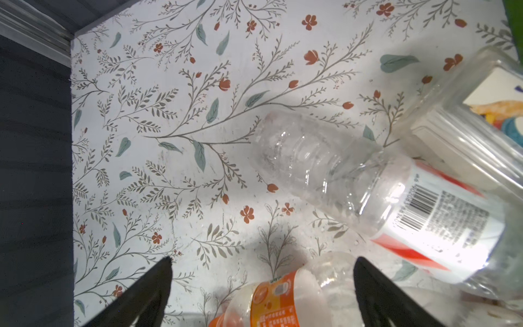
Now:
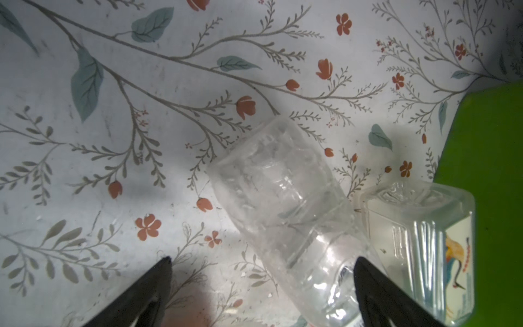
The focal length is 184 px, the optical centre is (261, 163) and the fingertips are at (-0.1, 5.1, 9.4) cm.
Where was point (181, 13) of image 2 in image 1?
[221, 97]
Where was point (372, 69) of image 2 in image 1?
[352, 24]
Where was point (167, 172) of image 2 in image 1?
[245, 178]
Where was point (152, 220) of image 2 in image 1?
[248, 209]
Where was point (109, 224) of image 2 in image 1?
[229, 219]
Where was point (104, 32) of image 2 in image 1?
[198, 128]
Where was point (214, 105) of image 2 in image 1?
[253, 128]
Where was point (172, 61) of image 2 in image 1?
[226, 120]
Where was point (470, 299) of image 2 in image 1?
out of view
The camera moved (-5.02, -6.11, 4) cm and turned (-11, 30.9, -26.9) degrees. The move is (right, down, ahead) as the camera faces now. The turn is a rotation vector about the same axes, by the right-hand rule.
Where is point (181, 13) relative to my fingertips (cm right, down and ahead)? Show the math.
Same point in image 1: (221, 97)
Lens distortion: small, but non-square pixels can throw off triangulation
Estimated depth ≈ 12.2 cm
Right of the camera ≈ -5.4 cm
Down from the camera ≈ -9.4 cm
From the fingertips = (right, down, depth) - fingertips = (-5.4, -9.4, 12.2) - (-0.1, 5.1, 9.4) = (-5.3, -14.5, 2.8) cm
If I closed now, would that point be between the fingertips? no
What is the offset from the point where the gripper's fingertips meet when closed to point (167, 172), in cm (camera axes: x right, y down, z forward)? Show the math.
Same point in image 1: (245, 178)
Lens distortion: small
Without the rotation = (245, 178) rotated by (11, -30.9, 26.9) degrees = (134, 104)
Disparity in y = 104 - 172 = -68 px
Pixels from centre = 104 - 163 = -59 px
Depth = (focal length · move down - pixels from centre · move ahead) / disparity = (184 · (-6.11) - (-59) · 4) / (-68) = (-1124.24 - (-236)) / (-68) = -888.24 / (-68) = 13.1 cm
Right of the camera = (x - centre x) · depth / focal length = (167 - 261) · 13.1 / 184 = -6.7 cm
Down from the camera = (y - centre y) · depth / focal length = (172 - 163) · 13.1 / 184 = 0.6 cm
From the fingertips = (right, down, depth) - fingertips = (-6.7, 0.6, 13.1) - (-0.1, 5.1, 9.4) = (-6.6, -4.5, 3.7) cm
If I closed now, would that point be between the fingertips? no
